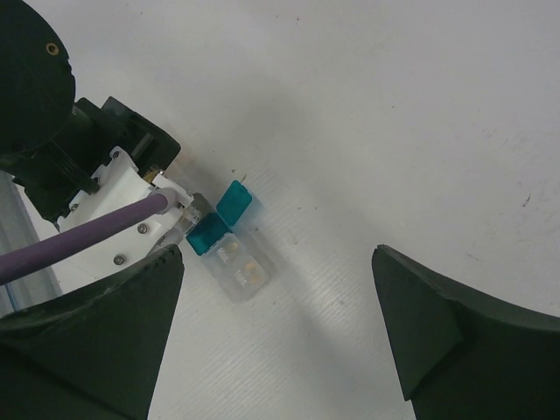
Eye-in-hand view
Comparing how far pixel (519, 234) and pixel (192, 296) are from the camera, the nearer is pixel (519, 234).
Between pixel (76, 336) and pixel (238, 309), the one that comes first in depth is pixel (76, 336).
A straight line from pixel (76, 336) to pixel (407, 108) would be 13.7in long.
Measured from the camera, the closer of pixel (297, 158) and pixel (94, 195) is pixel (94, 195).
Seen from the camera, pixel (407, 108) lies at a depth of 13.5in.
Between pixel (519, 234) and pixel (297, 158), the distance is 8.3in.
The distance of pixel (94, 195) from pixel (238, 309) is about 6.9in.
